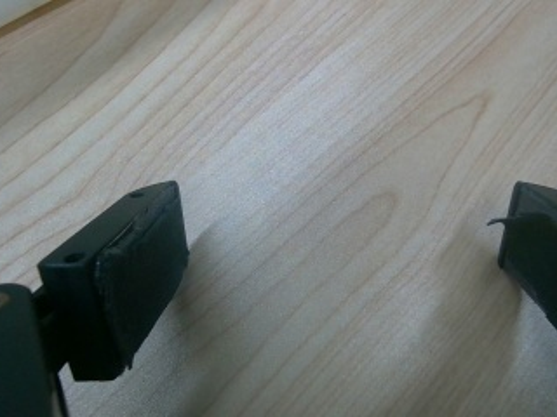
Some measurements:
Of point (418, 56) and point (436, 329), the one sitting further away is point (418, 56).
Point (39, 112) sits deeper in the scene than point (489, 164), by 2.1 centimetres.
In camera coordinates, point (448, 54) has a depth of 12.5 centimetres.
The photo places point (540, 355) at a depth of 8.4 centimetres.
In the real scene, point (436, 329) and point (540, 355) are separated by 2.5 centimetres, point to point.
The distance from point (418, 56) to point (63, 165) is 11.8 centimetres.
